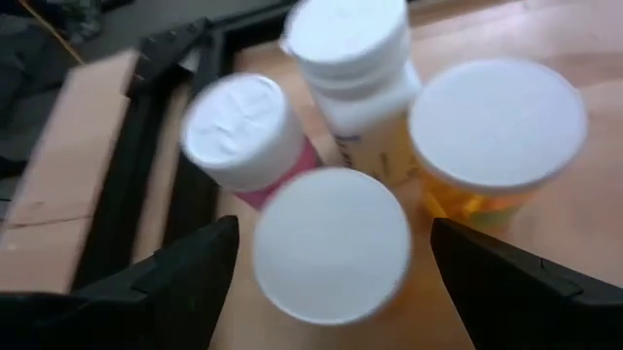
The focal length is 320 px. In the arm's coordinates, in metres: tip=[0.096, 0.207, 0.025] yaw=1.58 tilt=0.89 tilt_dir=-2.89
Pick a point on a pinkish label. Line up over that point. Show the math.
Pinkish label: at (302, 163)
Spot straight below the gripper: (342, 232)
Offset right in the picture ≈ -0.010 m
Offset up in the picture ≈ 0.020 m
Picture right, in the arm's axes = (cos(yaw), sin(yaw)) = (cos(1.58), sin(1.58)) = (-0.009, 1.000)
Picture up, in the arm's axes = (-sin(yaw), cos(yaw)) = (-1.000, -0.009)
Move = offset right × picture right + offset up × picture up = -0.010 × (-0.009, 1.000) + 0.020 × (-1.000, -0.009) = (-0.020, -0.010) m
Goal = tip + move = (0.096, 0.207) + (-0.020, -0.010) = (0.076, 0.197) m
Distance to move = √((-0.020)² + (-0.010)²) = 0.022 m
Lined up before the move (within 0.02 m)? 0.022 ≥ 0.02, so no
